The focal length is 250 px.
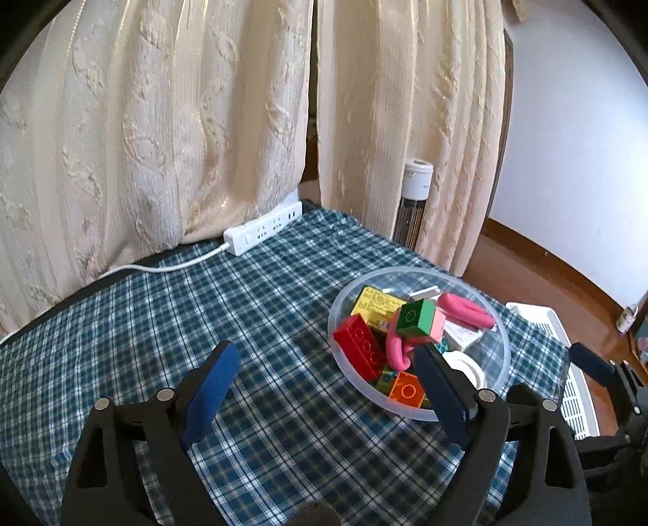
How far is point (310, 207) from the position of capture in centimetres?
59.8

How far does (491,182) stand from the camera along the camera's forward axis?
1122 mm

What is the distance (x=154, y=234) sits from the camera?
1.206 feet

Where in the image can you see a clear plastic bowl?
[501, 335]

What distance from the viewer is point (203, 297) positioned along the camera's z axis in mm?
341

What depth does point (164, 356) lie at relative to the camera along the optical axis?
0.254m

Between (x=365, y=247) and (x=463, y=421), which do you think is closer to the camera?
(x=463, y=421)

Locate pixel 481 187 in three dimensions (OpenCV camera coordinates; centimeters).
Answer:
(85.5, -47.7, 111.6)

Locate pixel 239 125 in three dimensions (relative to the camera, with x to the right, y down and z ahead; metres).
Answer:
(-0.162, -0.282, 0.390)

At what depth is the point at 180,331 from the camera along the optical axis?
28.7 cm

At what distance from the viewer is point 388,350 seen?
235 mm

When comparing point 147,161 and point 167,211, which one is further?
point 167,211

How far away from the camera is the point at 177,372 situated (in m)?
0.238

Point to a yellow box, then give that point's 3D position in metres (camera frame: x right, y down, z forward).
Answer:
(376,304), at (0.060, 0.035, 0.287)

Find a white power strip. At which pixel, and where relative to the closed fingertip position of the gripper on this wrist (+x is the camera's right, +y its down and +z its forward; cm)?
(263, 230), offset (-11.6, -11.7, 32.4)

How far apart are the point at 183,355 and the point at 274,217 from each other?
304 mm

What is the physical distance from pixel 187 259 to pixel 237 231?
117mm

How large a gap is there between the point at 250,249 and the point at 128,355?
0.283 meters

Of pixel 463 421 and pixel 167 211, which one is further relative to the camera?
pixel 167 211

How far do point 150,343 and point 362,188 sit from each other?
55.7 cm
